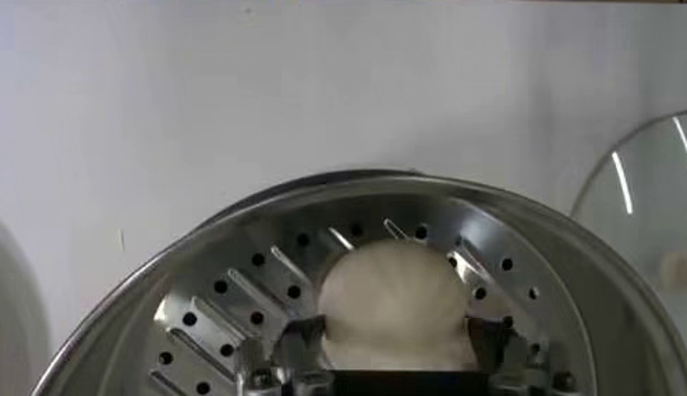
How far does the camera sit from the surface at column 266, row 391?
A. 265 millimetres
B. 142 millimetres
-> B
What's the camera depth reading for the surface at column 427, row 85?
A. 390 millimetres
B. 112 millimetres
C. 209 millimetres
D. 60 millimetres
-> A
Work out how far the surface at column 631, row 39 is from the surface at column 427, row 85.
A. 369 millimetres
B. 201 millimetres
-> B
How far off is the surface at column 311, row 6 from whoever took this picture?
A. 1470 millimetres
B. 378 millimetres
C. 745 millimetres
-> B
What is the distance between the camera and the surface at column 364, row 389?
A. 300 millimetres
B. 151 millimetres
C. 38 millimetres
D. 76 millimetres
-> B
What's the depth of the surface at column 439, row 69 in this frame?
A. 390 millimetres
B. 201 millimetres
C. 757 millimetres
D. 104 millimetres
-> A
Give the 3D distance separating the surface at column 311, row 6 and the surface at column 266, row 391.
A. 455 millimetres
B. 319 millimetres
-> B
